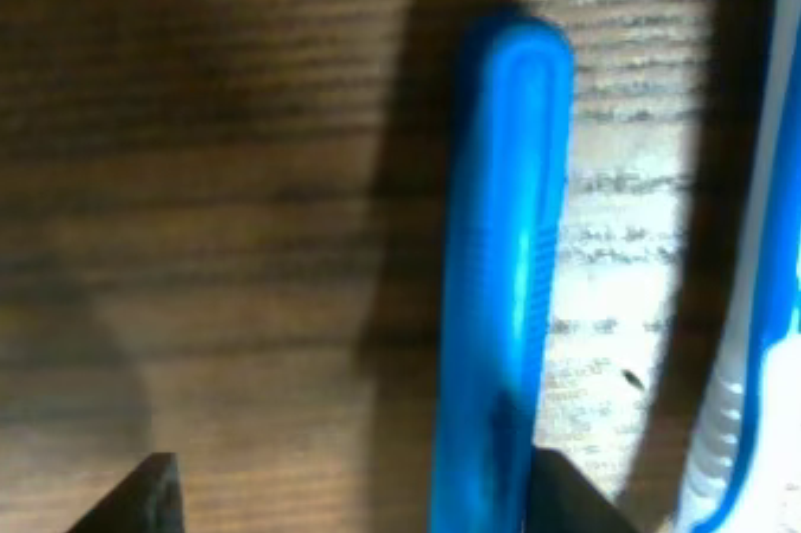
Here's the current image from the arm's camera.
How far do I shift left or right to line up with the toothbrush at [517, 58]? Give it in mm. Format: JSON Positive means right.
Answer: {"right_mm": 18}
